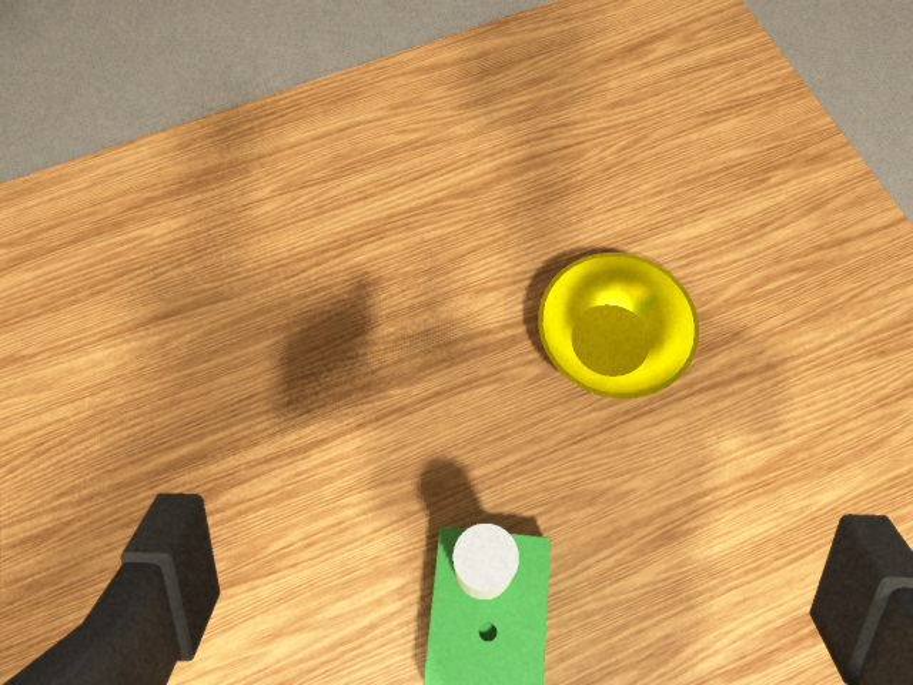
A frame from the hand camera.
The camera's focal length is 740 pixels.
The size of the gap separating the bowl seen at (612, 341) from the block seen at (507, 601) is 3.4 in.
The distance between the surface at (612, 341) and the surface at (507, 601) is 7.0 in.
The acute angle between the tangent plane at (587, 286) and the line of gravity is 39°.
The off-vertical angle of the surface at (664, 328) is 45°.
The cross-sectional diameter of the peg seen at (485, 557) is 1.2 in.
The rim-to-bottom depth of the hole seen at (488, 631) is 0.4 in.
